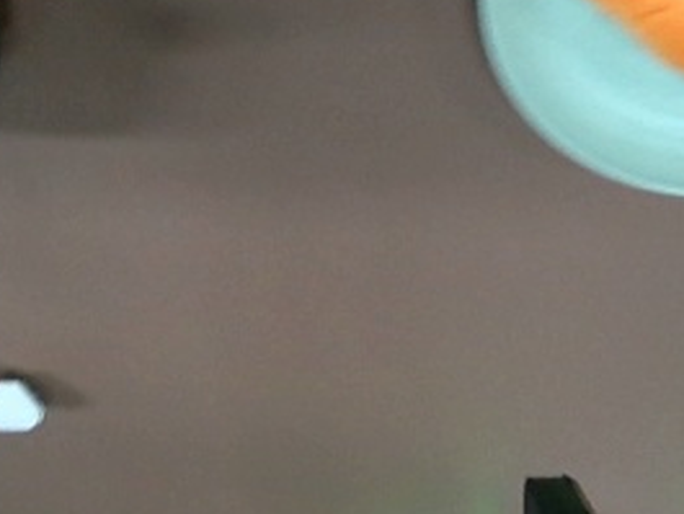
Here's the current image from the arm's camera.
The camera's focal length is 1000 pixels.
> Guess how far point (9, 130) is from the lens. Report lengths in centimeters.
56.4 centimeters
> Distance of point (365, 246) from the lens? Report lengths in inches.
22.0 inches
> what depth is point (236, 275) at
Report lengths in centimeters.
59.2 centimeters
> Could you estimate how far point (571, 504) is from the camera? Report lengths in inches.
5.2 inches
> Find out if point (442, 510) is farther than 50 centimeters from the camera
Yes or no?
yes
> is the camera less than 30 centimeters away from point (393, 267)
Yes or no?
no
